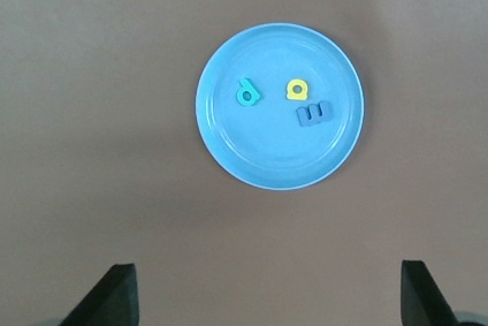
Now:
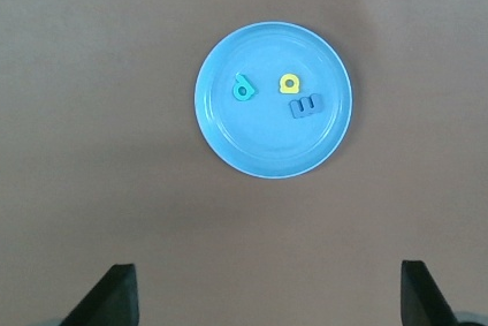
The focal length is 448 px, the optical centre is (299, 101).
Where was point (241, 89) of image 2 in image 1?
[245, 93]
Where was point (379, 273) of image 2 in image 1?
[385, 292]
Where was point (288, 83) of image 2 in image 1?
[295, 89]
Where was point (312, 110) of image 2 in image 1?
[320, 118]
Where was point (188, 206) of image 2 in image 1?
[185, 216]
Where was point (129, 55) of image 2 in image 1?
[127, 54]
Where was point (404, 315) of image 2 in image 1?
on the gripper
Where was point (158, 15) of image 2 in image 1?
[159, 12]
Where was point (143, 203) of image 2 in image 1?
[137, 211]
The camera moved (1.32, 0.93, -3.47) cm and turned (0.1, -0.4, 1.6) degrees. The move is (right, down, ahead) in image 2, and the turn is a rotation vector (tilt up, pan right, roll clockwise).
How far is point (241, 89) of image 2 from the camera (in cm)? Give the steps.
In image 1: (245, 93)
Lens distortion: small
Corrected for the turn = (245, 93) rotated by (-0.1, 0.4, -1.6) degrees = (248, 95)
Parallax in x = 248 - 241 = 7 px, too small to triangulate
Depth by eye ≈ 57.5 cm
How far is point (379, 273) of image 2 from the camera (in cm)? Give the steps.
In image 1: (385, 292)
Lens distortion: small
Corrected for the turn = (385, 292) rotated by (-0.1, 0.4, -1.6) degrees = (394, 291)
Parallax in y = 291 - 273 = 18 px
Pixels from centre = 291 - 101 = 190 px
Depth = (focal length * move down - pixels from centre * move ahead) / parallax = (448 * 0.93 - 190 * (-3.47)) / 18 = (416.64 - (-659.3)) / 18 = 1075.94 / 18 = 59.8 cm
